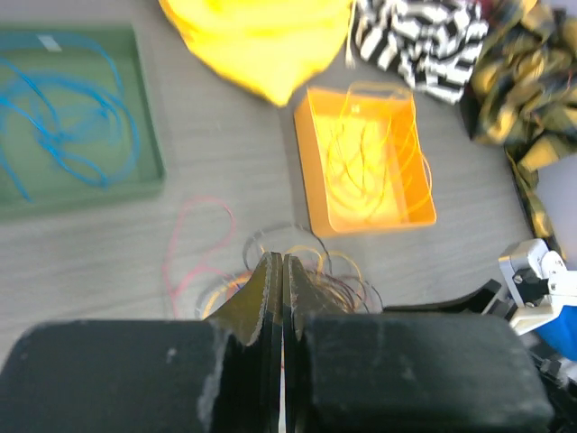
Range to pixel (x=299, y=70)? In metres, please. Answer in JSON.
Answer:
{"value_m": 0.514}
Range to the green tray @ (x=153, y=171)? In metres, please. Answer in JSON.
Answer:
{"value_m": 0.442}
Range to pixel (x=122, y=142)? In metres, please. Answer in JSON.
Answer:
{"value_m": 0.436}
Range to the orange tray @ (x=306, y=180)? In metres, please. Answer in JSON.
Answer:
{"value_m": 0.511}
